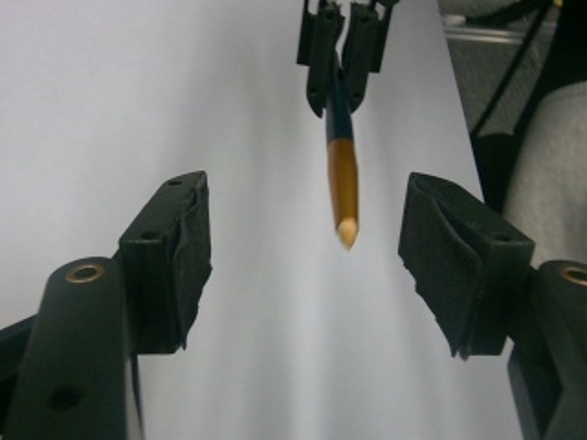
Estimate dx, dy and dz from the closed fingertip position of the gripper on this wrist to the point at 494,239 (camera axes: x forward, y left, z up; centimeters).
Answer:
(-3.5, -3.2, -0.2)

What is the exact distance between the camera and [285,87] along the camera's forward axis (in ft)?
0.815

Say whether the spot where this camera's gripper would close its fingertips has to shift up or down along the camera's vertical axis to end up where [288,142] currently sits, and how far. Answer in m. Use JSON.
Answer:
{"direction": "up", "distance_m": 0.047}

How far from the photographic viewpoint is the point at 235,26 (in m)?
0.271

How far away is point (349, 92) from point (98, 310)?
0.404 ft

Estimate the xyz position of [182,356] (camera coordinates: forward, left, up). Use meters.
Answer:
(0.174, 0.049, -0.060)

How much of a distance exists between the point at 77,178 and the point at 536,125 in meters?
0.306

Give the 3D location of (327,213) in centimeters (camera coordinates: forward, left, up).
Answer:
(21.0, -1.8, 0.3)

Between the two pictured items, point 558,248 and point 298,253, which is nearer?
point 298,253

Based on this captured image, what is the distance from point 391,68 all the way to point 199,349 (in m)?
0.207

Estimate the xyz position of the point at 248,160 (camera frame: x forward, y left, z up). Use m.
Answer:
(0.222, 0.025, 0.033)

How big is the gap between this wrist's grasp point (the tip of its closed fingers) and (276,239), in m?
0.091

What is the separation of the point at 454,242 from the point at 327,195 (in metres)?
0.132

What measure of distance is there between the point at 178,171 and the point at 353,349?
0.423 ft

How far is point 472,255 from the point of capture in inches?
3.11

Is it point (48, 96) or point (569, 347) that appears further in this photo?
point (48, 96)

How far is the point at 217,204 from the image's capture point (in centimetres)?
20.9

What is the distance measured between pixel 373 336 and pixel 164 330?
12.4 centimetres

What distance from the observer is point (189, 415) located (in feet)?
0.536

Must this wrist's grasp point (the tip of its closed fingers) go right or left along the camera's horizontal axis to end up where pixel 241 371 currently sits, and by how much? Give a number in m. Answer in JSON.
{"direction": "left", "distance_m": 0.029}

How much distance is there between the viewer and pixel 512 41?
1.148 metres

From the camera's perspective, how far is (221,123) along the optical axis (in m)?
0.233

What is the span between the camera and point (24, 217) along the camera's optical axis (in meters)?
0.199

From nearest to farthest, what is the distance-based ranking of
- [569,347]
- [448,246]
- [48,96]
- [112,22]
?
[569,347]
[448,246]
[48,96]
[112,22]

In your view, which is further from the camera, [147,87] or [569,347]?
[147,87]

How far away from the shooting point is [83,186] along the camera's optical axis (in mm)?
209

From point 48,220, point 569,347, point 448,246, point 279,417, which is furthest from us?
point 48,220
